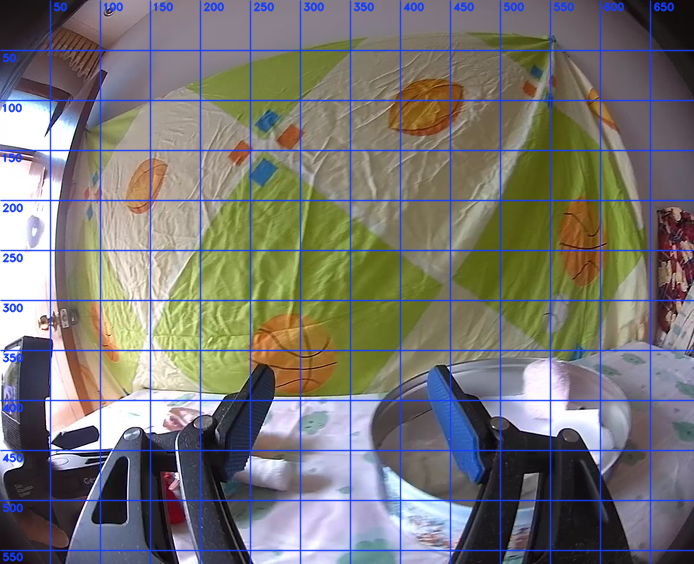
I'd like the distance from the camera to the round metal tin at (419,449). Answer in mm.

The camera is 232 millimeters from the round metal tin at (419,449).

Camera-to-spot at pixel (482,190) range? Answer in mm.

Approximately 347 millimeters.

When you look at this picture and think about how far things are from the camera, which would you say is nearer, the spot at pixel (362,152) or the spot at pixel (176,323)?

The spot at pixel (362,152), by the look of it.

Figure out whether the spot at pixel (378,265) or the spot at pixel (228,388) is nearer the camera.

Closer: the spot at pixel (378,265)

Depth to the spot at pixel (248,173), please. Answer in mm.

I'd say 374 millimeters.

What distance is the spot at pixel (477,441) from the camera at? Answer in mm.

65 millimeters, roughly.

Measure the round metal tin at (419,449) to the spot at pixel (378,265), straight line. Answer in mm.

Looks like 244 millimeters.

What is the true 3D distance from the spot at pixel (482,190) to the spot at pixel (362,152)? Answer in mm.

About 192 millimeters apart.

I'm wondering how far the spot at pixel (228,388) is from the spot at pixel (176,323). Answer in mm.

That's roughly 158 millimeters.

